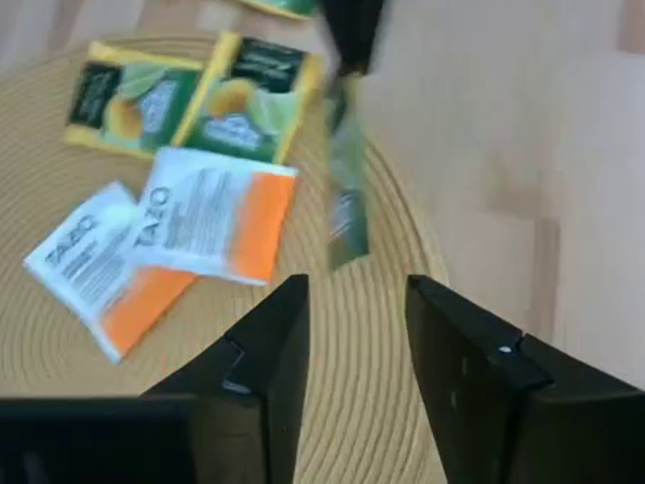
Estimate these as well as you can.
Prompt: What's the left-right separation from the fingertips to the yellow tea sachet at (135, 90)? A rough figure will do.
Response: 5 inches to the left

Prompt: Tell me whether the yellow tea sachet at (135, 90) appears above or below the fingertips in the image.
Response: above

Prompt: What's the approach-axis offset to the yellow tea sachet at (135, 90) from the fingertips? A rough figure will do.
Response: 7 inches

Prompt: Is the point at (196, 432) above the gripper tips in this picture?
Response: no

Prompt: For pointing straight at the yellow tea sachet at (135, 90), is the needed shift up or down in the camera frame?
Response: up

